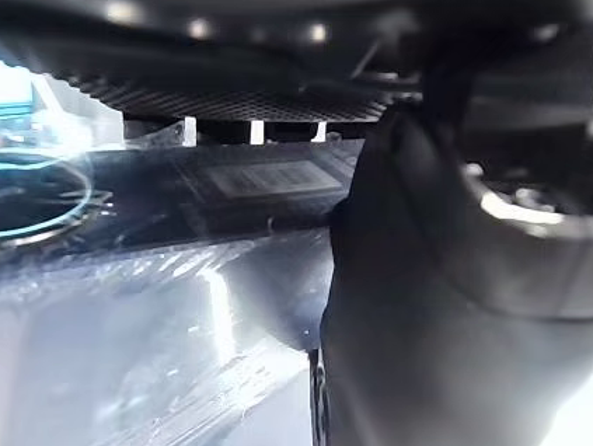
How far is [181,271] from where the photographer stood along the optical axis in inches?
2.41

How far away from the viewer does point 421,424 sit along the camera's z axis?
62mm

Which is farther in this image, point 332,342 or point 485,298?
point 332,342

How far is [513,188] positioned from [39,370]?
0.243 feet

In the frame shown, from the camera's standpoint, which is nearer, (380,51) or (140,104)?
(380,51)

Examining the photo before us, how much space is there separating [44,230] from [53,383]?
0.093 feet

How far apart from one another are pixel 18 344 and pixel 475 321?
64 millimetres

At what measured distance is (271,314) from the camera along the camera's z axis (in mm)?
80

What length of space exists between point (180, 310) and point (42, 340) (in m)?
0.02

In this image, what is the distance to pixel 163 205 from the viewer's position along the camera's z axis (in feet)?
0.22

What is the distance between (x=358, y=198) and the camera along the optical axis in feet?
0.20

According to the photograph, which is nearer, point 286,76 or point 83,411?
point 286,76

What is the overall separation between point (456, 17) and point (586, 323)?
3.7 centimetres

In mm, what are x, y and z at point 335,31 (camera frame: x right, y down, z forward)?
(5, -23, 49)

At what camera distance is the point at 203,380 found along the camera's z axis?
3.30 inches

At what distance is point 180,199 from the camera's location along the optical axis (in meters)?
0.07

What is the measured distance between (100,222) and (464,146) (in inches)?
2.06

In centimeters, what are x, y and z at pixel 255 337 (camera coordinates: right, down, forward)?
(-0.8, 2.2, 8.2)

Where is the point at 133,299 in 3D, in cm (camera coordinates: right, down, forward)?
(-2.5, 1.2, 6.3)

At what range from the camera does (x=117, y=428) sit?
3.25 inches

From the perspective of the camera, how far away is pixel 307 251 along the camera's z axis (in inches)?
2.92
